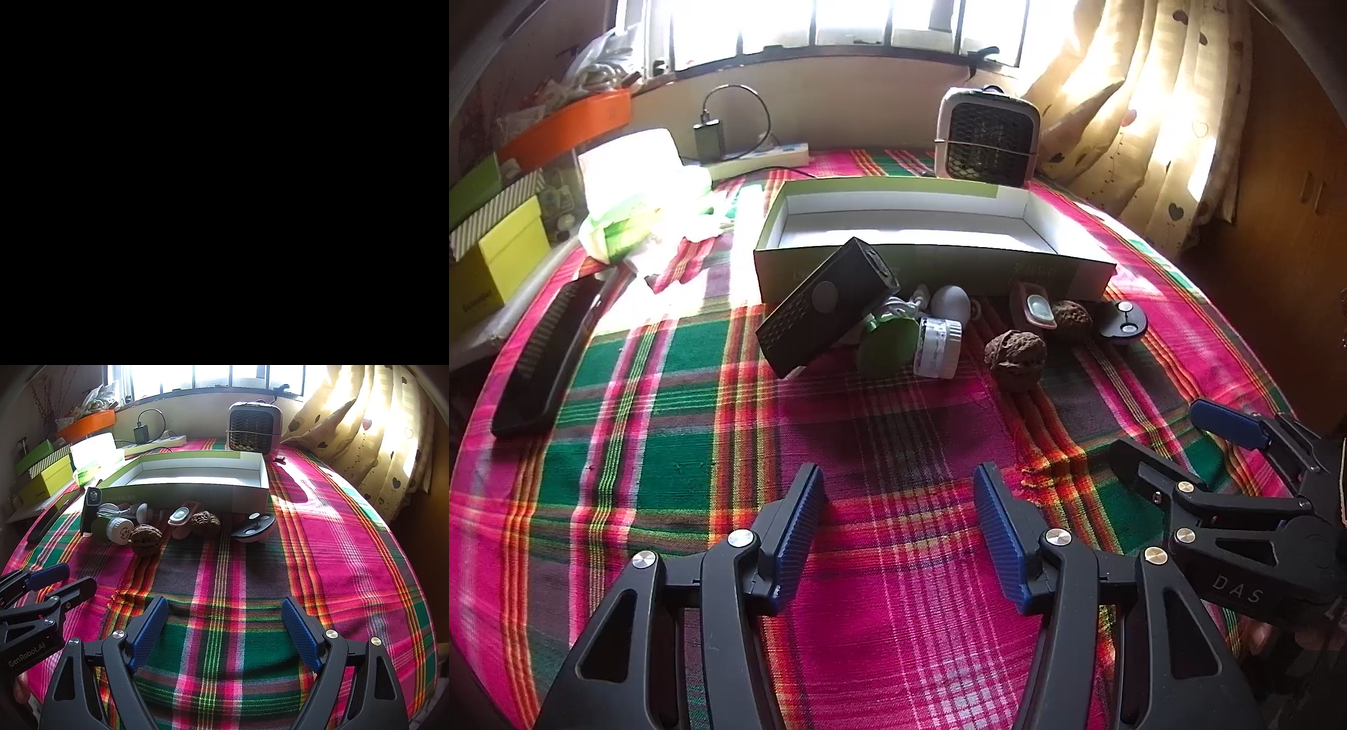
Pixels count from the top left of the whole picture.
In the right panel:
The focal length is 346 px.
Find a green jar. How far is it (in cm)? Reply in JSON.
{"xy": [890, 349], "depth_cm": 14.7}
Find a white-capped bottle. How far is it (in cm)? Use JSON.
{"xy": [938, 347], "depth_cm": 14.6}
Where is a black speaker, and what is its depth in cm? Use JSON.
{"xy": [825, 307], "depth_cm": 13.1}
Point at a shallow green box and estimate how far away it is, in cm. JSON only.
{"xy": [932, 265], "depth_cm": 18.9}
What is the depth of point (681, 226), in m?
0.24
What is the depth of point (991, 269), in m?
0.19
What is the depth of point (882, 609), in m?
0.10
